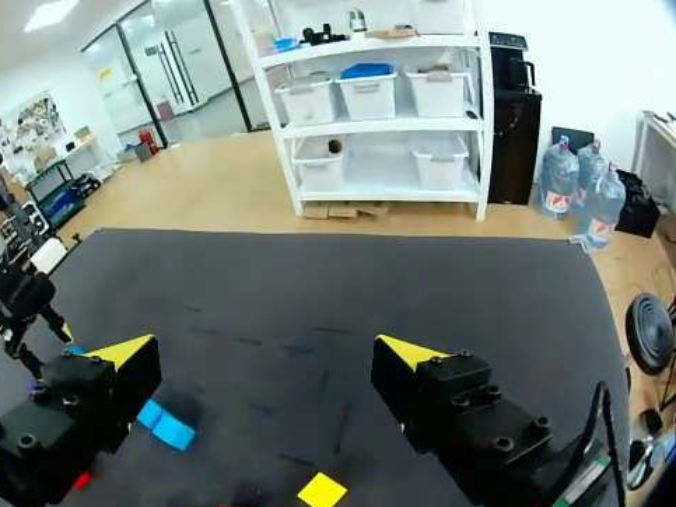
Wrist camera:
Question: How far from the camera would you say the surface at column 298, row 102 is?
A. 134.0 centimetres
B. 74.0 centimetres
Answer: A

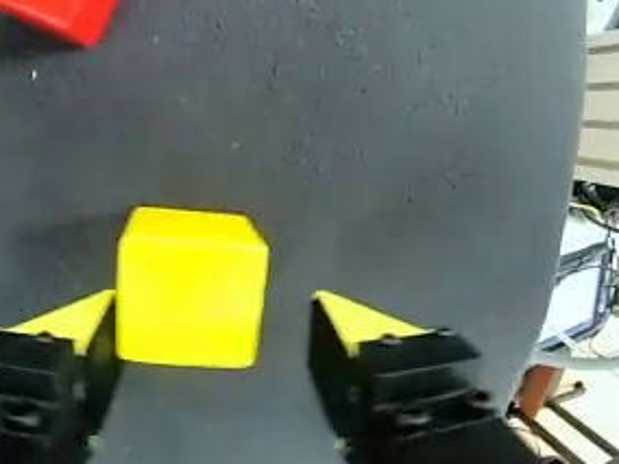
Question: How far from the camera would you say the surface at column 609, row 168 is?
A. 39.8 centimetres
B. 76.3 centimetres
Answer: A

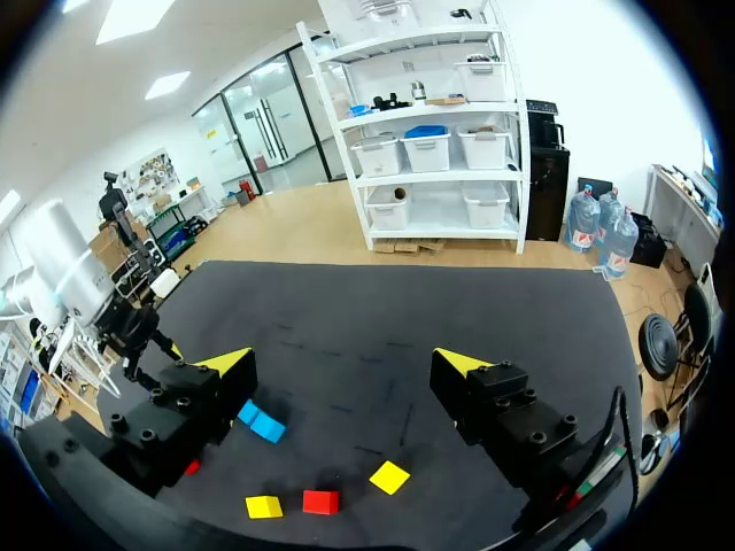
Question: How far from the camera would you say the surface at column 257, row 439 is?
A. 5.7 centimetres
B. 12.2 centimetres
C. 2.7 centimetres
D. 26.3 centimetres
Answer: D

